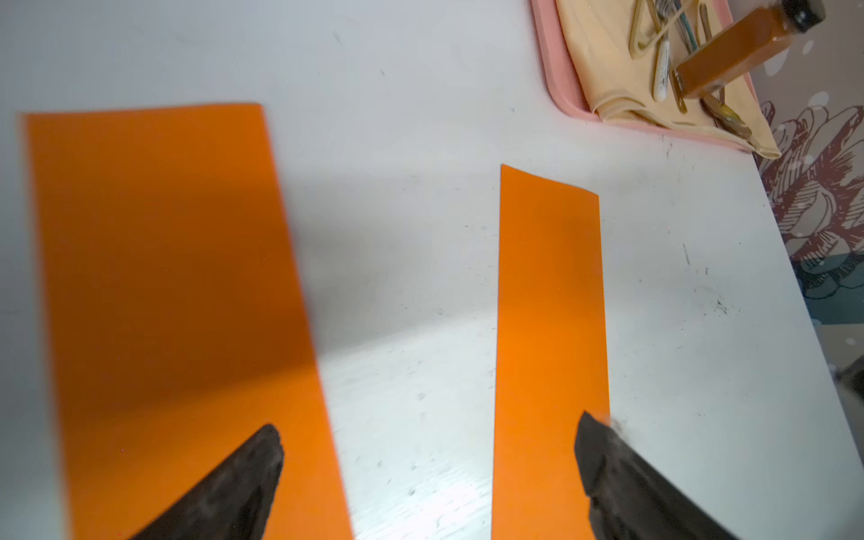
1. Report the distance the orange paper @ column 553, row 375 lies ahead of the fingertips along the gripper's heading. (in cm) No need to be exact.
That'd be 10 cm.
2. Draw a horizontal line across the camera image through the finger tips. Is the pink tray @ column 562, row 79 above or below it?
In the camera image, the pink tray @ column 562, row 79 is above the finger tips.
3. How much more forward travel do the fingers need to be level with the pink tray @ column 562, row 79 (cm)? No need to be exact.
Around 27 cm forward.
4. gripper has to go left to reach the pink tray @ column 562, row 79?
No
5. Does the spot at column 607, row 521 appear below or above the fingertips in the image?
The spot at column 607, row 521 appears below the fingertips in the image.
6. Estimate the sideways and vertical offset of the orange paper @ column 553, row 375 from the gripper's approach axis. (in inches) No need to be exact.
Move 4 in to the right and 3 in down.
